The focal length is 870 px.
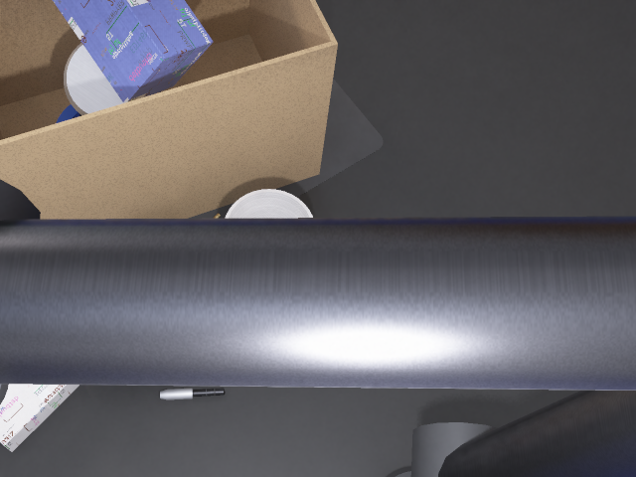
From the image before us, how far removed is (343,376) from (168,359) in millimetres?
52

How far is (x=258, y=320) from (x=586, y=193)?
0.75 meters

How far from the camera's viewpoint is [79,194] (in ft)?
2.51

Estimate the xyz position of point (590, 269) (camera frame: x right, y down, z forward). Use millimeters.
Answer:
(78, 9, 246)

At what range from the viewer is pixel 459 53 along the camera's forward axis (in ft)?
3.29

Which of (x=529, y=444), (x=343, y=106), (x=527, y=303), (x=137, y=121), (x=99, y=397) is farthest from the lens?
(x=343, y=106)

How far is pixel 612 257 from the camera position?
0.25 m

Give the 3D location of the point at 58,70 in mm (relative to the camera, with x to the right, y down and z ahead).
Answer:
(-274, -177, 913)

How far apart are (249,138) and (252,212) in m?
0.07

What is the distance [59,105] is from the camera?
36.70 inches

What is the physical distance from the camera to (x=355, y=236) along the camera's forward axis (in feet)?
0.85

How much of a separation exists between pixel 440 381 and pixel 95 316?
104 millimetres

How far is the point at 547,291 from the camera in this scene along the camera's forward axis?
0.24 m

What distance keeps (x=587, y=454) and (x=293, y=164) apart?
1.705ft

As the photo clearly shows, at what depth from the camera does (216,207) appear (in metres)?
0.89

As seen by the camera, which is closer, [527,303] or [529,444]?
[527,303]

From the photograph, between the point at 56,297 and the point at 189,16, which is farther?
the point at 189,16

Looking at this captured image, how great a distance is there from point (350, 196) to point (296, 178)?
6.0 centimetres

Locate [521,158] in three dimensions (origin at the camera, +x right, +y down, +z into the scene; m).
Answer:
(0.222, -0.087, 0.948)

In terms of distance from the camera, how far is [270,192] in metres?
0.80

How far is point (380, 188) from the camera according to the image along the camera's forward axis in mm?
920

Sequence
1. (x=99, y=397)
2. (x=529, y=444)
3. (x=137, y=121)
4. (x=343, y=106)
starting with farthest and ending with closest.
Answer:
(x=343, y=106) → (x=99, y=397) → (x=137, y=121) → (x=529, y=444)

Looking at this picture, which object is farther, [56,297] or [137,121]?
[137,121]
